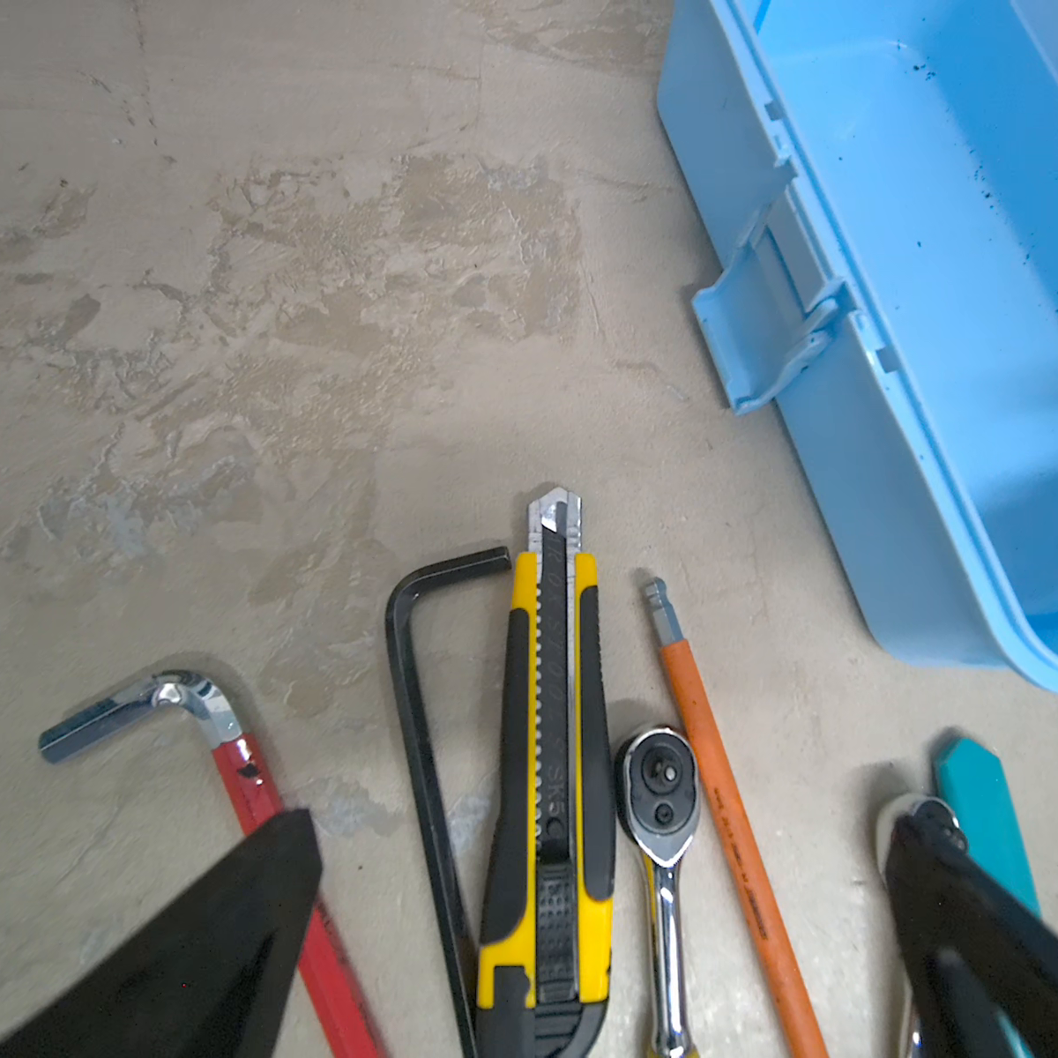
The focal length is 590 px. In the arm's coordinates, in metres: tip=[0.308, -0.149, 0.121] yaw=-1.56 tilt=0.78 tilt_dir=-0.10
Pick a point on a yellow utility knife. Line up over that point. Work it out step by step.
Yellow utility knife: at (549, 778)
Going straight down, the gripper lands at: (559, 785)
Offset right in the image: about -0.003 m
Offset up in the image: about 0.001 m
Image right, in the arm's axes = (cos(yaw), sin(yaw)) = (cos(-1.56), sin(-1.56)) = (0.011, -1.000)
Image up, in the arm's axes = (-sin(yaw), cos(yaw)) = (1.000, 0.011)
Move = offset right * image right + offset up * image up = -0.003 * (0.011, -1.000) + 0.001 * (1.000, 0.011) = (0.001, 0.003) m
New position = tip + move = (0.308, -0.149) + (0.001, 0.003) = (0.309, -0.146) m
Distance to move = sqrt(0.001^2 + 0.003^2) = 0.003 m
Lined up already (within 0.02 m)? 0.003 < 0.02, so yes
